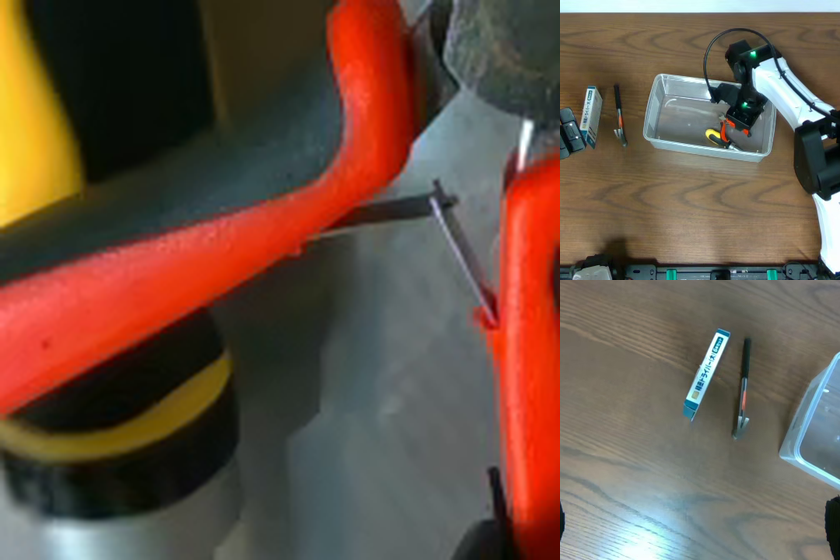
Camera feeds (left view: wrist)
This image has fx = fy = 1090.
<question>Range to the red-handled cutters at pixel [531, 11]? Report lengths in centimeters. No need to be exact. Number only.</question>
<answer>7</answer>
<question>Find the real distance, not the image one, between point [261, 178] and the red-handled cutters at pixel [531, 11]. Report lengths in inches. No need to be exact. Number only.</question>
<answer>1</answer>
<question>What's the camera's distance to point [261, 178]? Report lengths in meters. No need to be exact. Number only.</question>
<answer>0.08</answer>
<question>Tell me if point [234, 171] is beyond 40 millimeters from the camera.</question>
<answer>yep</answer>
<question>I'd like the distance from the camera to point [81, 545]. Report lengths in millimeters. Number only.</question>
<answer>122</answer>
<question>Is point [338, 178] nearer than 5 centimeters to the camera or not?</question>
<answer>nope</answer>
